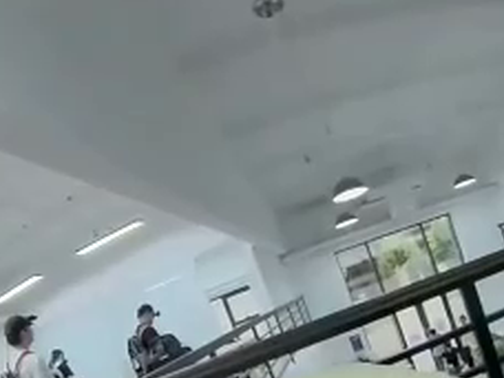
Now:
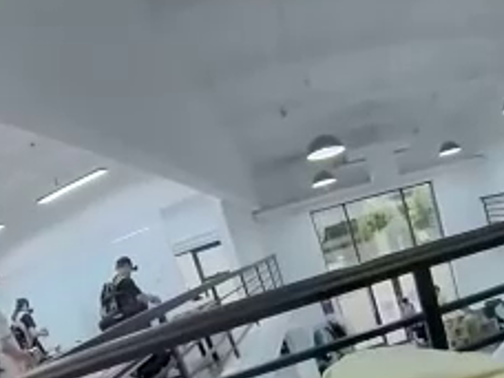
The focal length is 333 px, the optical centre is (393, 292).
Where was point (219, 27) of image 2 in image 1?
[244, 83]
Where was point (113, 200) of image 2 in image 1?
[148, 249]
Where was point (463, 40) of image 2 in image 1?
[467, 77]
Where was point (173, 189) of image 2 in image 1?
[205, 235]
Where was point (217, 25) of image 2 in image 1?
[242, 81]
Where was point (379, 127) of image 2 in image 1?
[395, 166]
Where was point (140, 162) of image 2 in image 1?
[182, 210]
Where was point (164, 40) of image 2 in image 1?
[194, 97]
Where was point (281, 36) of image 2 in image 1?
[301, 88]
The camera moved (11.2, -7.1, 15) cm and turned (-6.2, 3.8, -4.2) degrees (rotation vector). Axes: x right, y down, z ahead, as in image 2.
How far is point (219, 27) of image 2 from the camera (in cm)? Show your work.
In image 1: (244, 83)
Lens distortion: too large to triangulate
Depth by eye ≈ 273.4 cm
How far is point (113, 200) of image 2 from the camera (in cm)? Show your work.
In image 1: (148, 249)
Lens distortion: too large to triangulate
Depth by eye ≈ 440.5 cm
